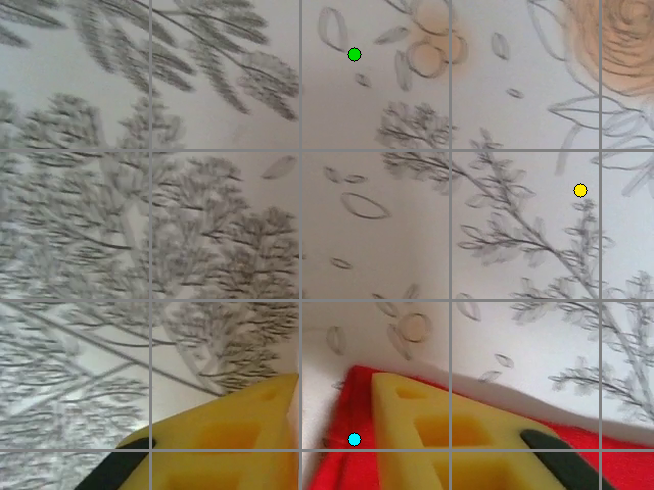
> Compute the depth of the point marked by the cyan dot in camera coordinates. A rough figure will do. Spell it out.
Four inches.
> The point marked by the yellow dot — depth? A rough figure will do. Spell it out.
Four inches.
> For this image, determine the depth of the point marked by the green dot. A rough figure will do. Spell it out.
Three inches.
